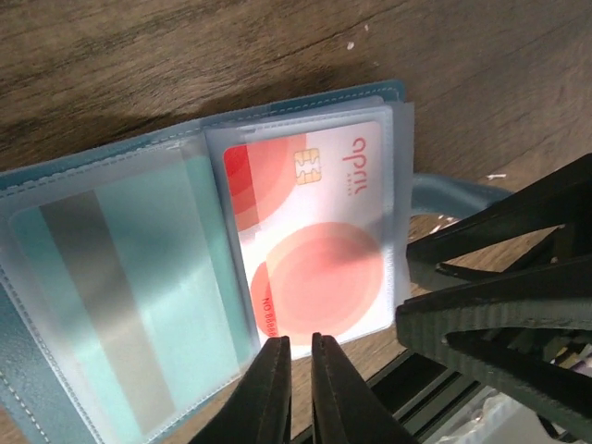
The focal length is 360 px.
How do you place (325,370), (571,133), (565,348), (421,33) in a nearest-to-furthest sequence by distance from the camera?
(325,370) → (421,33) → (571,133) → (565,348)

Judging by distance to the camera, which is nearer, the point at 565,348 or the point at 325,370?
the point at 325,370

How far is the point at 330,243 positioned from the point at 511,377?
2.74 inches

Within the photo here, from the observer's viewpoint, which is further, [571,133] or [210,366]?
[571,133]

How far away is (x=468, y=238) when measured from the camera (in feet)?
0.43

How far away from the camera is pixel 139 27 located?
0.327 ft

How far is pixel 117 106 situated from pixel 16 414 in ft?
0.30

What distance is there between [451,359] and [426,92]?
109 millimetres

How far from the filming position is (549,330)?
0.922 ft

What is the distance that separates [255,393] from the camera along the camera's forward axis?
0.06 m

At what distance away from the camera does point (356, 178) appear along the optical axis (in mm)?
129

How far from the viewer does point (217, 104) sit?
0.384 feet

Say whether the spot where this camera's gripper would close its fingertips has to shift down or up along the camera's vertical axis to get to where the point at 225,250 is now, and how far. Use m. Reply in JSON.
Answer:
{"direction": "up", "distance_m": 0.026}

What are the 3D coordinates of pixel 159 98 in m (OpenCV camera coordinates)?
(-0.042, -0.038, 0.108)

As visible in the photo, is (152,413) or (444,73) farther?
(444,73)

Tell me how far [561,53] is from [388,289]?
15.9 centimetres

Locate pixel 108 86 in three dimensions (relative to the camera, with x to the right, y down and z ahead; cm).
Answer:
(-5.4, -3.9, 10.1)

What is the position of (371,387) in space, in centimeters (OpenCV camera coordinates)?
(4.5, 10.2, 22.7)

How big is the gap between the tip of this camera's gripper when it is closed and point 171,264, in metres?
0.05

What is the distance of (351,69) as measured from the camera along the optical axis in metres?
0.14

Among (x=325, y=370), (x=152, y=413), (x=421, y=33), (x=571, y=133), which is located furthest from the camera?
(x=571, y=133)

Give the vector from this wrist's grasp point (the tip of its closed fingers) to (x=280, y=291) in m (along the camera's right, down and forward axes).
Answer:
(-0.008, -0.010, 0.040)

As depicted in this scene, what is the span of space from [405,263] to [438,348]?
0.145 ft

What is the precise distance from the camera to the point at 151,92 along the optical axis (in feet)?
0.35

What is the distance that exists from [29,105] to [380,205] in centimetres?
11.3

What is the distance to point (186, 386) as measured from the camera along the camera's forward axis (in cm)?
12.9

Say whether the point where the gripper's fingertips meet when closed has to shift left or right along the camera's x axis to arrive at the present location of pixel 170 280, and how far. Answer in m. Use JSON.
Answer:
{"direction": "left", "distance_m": 0.042}
